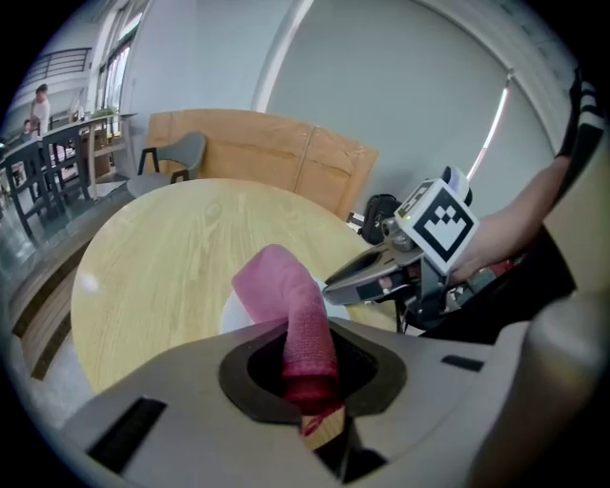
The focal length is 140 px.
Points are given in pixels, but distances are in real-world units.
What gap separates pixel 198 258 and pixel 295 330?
0.191 metres

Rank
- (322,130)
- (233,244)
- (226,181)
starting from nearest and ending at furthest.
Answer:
(233,244), (226,181), (322,130)

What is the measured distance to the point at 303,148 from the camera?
0.780 meters

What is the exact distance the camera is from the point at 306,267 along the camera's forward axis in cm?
24.8

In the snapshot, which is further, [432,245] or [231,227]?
[231,227]

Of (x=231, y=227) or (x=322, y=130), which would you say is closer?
(x=231, y=227)

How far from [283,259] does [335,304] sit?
0.113m

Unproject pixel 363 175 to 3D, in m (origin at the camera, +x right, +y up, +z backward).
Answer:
(0.359, 0.429, -0.815)

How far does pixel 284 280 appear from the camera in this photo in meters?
0.118

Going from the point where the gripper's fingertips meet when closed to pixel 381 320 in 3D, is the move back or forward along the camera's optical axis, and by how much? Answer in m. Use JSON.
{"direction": "forward", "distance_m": 0.098}

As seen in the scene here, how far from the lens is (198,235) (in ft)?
0.706

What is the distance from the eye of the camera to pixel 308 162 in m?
0.823

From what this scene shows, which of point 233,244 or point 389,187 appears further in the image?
point 389,187

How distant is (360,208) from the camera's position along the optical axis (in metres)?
1.168

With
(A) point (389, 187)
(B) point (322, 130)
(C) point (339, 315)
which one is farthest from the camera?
(A) point (389, 187)

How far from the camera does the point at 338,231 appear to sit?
394 mm

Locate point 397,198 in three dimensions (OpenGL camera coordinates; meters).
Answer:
(0.776, 0.386, -1.067)

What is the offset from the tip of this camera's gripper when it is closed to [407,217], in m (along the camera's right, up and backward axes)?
(0.092, 0.080, -0.014)

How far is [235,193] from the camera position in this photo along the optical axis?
364mm

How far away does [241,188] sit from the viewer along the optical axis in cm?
40.2

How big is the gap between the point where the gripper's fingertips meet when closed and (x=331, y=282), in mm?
105

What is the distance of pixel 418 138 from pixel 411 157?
0.161 metres

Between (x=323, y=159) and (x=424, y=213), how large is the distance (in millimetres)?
847

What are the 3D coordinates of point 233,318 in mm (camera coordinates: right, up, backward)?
(-80, -82, -137)

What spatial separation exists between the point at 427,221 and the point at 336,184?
84.8 centimetres

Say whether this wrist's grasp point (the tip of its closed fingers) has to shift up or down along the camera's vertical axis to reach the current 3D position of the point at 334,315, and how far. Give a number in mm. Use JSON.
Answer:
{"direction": "down", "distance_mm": 43}

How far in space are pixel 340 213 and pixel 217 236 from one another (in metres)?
0.860
